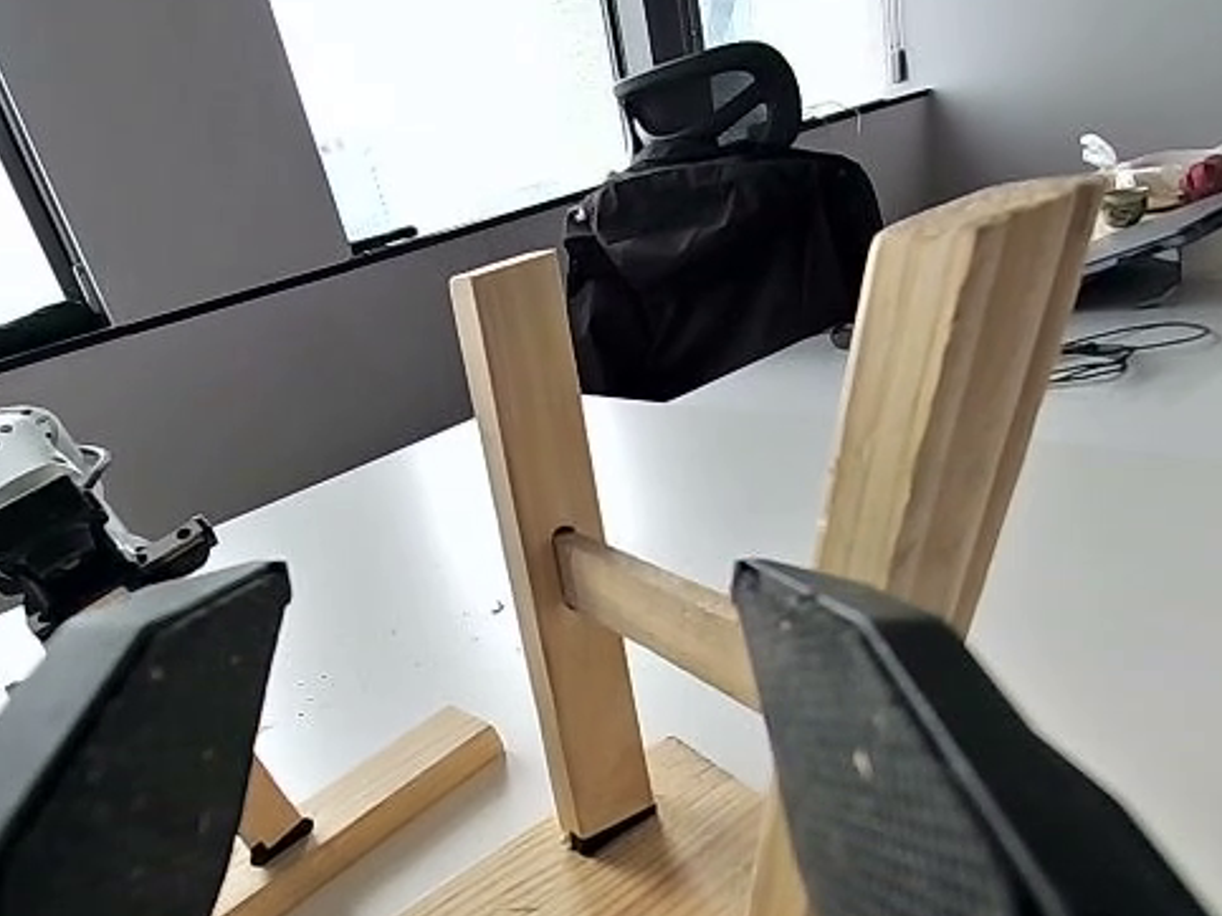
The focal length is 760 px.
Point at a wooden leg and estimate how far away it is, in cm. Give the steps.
Position in the image: (509, 304)
Endpoints: (502, 265), (604, 841)
Size in the image = sqrt((604 - 502)**2 + (841 - 265)**2) = 585 px
Physical size ~ 21.4 cm
Depth = focal length * physical size / size in the image = 760 * 21.4 / 585 = 27.8 cm
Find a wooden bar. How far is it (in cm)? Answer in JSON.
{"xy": [638, 600], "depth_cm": 24.7}
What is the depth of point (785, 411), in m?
0.734
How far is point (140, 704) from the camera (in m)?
0.071
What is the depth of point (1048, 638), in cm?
36.4
